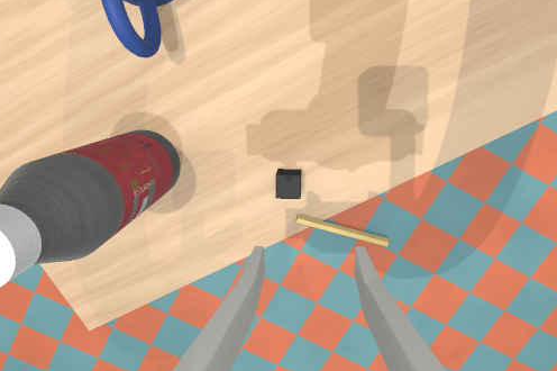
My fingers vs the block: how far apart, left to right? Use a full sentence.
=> The sideways correction needed to align the end effector with the block is 0.6 inches left.
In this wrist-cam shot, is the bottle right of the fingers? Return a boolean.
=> false
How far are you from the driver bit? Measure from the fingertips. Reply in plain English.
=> Straight-line range from the fingertips to the driver bit: 4.8 inches.
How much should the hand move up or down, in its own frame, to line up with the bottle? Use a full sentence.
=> The vertical component of the bottle's offset from the gripper axis, in the wrist image, is 0.8 inches up.
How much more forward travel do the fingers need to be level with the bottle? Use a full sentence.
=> Along the tool axis, the bottle sits beyond the tool tip by 0.2 inches.
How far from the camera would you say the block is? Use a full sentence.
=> The estimated depth of the block from the camera is 9.7 inches.
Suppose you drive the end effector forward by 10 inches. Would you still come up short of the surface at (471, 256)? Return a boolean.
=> false
